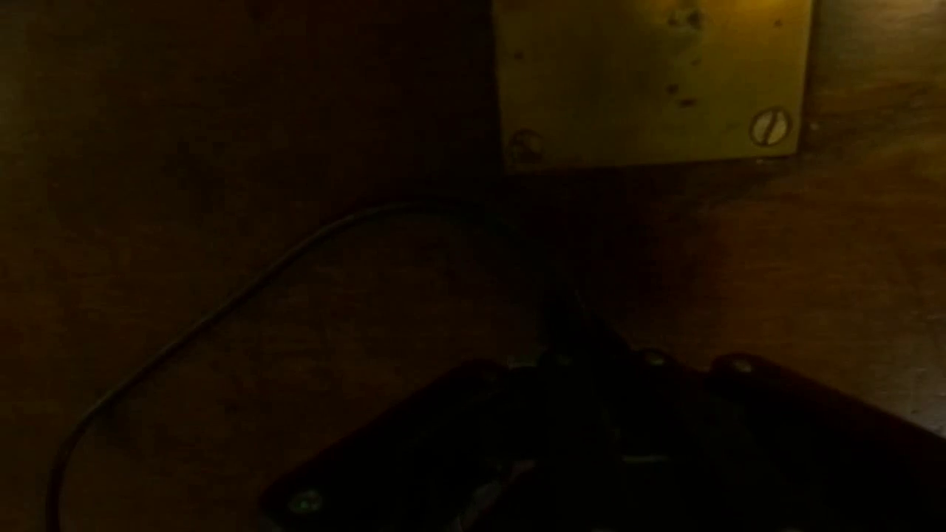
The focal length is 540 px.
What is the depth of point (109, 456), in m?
0.209
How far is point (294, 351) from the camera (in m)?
0.184
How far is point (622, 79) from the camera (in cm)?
14.2
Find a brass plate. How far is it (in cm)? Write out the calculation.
Location: (650, 87)
Edge pixels: (497, 86), (806, 86)
Span in the image = 806 - 497 = 309 px
Real span ~ 7.9 cm
Distance = focal length * real span / span in the image = 540 * 7.9 / 309 = 13.8 cm
